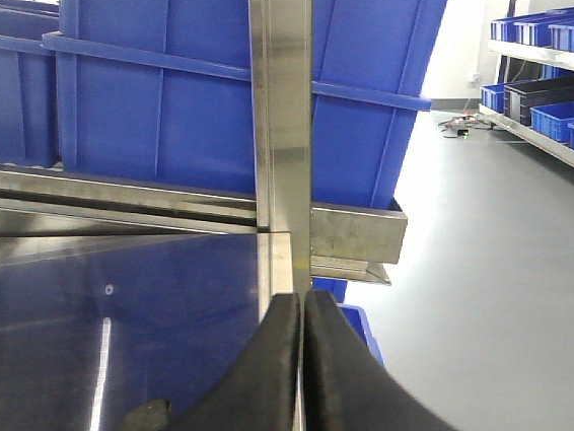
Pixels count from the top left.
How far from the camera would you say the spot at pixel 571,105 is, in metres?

approximately 3.845m

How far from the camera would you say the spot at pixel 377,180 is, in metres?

approximately 0.683m

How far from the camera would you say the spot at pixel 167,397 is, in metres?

approximately 0.350m

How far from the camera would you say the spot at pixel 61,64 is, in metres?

approximately 0.606m

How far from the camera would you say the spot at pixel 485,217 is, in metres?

approximately 2.861m

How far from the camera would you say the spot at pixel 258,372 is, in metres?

approximately 0.084m

